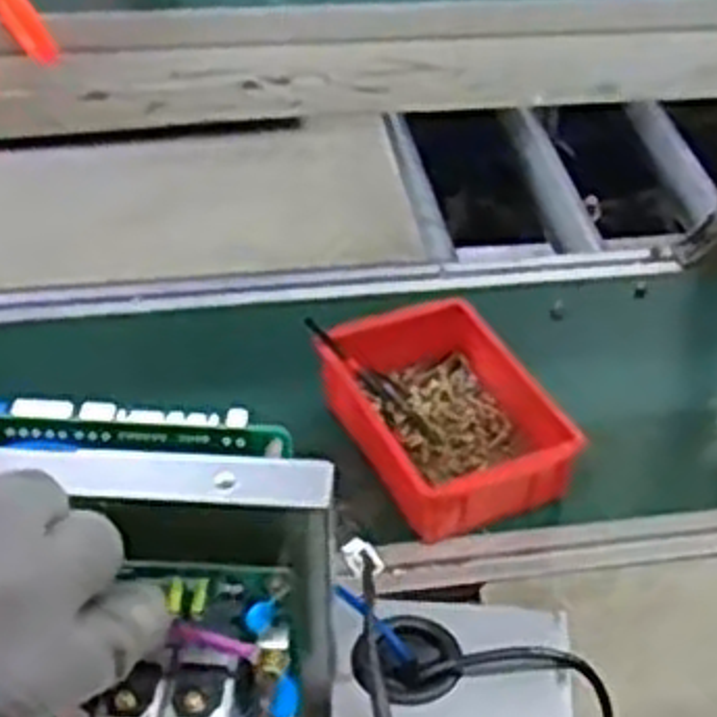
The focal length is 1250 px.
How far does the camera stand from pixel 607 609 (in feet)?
2.760

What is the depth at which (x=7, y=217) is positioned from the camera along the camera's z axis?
1225 millimetres

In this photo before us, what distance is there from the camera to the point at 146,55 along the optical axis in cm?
63.0

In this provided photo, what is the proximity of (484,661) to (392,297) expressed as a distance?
64.1cm

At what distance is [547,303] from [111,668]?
32.31 inches

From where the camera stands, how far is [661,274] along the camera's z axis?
115.4cm

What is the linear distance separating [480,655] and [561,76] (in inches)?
13.21

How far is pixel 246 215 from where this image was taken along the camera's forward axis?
123.5cm

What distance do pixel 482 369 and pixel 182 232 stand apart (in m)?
0.368

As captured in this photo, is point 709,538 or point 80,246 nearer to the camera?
point 709,538

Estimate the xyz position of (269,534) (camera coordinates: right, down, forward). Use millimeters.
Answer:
(-28, 55, 391)

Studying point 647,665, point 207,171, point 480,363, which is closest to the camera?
point 647,665

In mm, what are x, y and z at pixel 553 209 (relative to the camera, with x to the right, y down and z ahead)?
(200, -152, 1285)

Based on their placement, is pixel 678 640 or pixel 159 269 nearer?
pixel 678 640

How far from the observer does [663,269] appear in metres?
1.160

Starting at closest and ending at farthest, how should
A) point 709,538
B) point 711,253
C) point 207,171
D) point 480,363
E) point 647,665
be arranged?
point 647,665 → point 709,538 → point 480,363 → point 711,253 → point 207,171

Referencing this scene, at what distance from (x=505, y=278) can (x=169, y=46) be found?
547 millimetres

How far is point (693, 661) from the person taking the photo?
0.801 m

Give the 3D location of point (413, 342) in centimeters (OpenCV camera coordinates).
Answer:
(4.5, -1.2, 101.8)

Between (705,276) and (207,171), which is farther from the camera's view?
(207,171)

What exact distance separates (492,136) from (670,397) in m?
0.813

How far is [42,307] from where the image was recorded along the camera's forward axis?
1.124 metres

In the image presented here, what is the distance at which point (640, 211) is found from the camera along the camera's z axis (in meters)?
1.818
